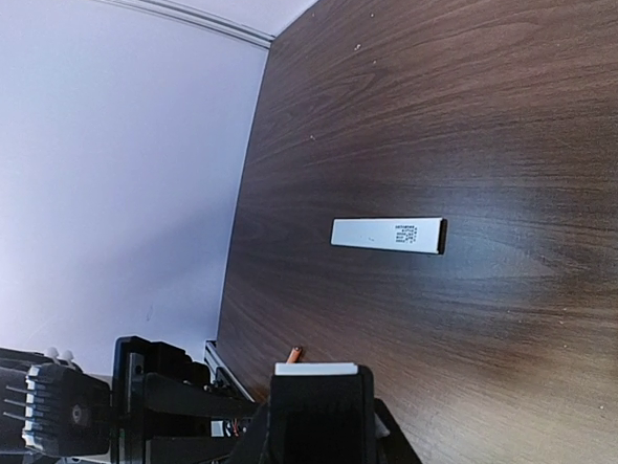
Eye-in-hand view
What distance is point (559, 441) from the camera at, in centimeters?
15.4 centimeters

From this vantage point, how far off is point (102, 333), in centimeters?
64.8 centimeters

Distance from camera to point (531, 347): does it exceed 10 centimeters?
yes

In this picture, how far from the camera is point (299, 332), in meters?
0.436 meters

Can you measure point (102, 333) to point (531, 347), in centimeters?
75.5 centimeters

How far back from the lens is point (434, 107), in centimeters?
29.5 centimeters

